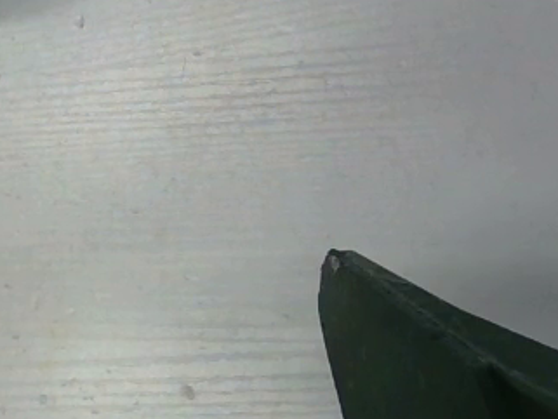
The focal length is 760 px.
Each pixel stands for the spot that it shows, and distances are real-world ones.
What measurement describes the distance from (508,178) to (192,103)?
0.099 metres

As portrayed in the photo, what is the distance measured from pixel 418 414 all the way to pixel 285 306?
0.469 feet

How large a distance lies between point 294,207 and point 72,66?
0.091m

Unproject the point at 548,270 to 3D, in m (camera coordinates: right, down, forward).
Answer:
(0.076, 0.017, 0.240)

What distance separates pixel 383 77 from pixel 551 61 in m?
0.047

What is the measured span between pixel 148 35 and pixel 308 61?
54 millimetres

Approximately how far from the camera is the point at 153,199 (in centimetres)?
25.4

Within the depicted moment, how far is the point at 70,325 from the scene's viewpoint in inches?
10.23

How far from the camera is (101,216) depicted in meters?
0.257

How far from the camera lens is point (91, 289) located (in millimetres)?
258

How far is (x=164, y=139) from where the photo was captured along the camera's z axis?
25.2cm

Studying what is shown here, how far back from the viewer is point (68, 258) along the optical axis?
0.259 meters

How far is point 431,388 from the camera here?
10.4 centimetres

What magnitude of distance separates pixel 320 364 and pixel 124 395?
0.068 meters

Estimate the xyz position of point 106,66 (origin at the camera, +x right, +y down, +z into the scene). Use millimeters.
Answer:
(-59, -49, 254)

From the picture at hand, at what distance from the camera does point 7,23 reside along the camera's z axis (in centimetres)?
25.7

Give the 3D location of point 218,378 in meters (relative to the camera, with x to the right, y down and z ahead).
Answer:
(-0.021, 0.056, 0.254)

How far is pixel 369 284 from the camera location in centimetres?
12.7
